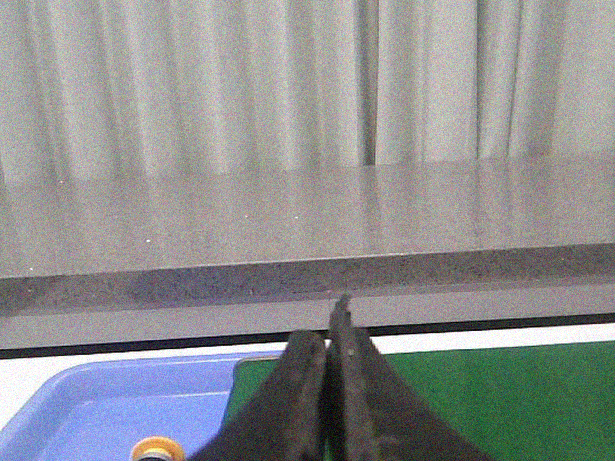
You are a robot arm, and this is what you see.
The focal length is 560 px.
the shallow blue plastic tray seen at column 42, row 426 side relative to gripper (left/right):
left
